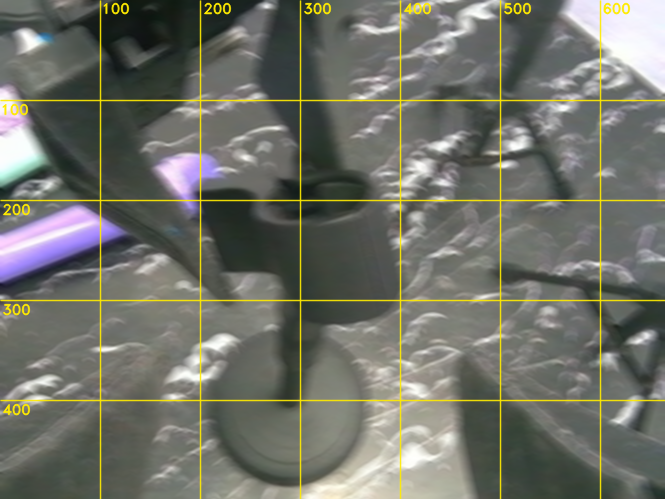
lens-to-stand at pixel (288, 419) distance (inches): 16
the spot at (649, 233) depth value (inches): 21
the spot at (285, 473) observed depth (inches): 15
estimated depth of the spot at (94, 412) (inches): 4
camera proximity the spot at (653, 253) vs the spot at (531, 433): spot at (531, 433)
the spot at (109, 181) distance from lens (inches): 7
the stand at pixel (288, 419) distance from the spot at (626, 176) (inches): 15
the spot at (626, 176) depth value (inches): 22
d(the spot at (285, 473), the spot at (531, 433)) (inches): 13
